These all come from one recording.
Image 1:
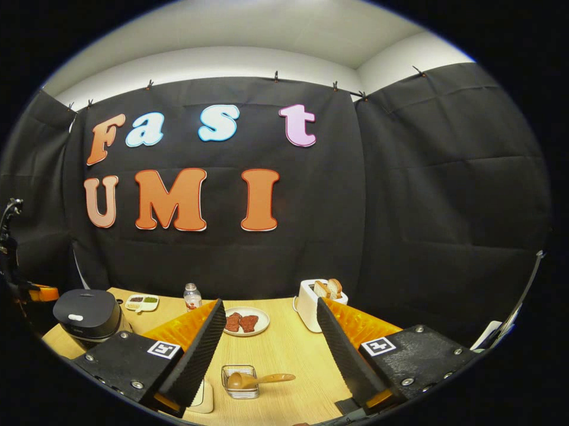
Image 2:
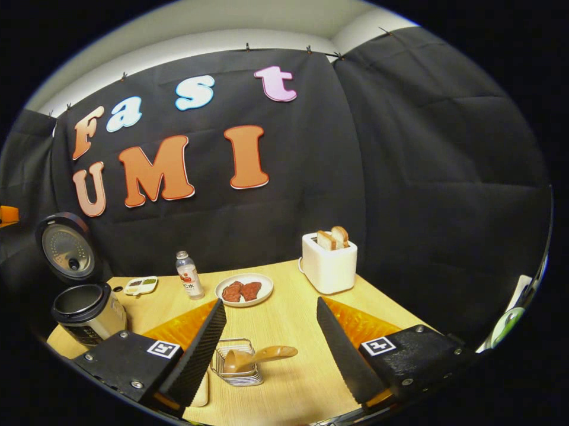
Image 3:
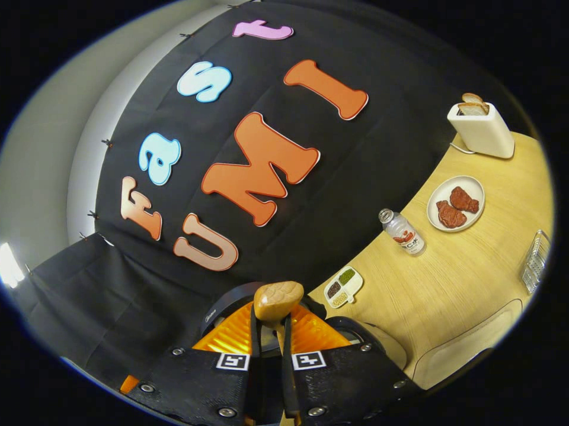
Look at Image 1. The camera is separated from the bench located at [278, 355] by 409 millimetres.
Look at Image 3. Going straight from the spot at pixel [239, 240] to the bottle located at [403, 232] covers 608 millimetres.
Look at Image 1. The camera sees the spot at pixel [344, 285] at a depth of 952 millimetres.
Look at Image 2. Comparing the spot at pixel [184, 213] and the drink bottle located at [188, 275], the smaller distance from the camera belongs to the drink bottle located at [188, 275].
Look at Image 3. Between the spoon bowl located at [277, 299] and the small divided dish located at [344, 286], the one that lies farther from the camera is the small divided dish.
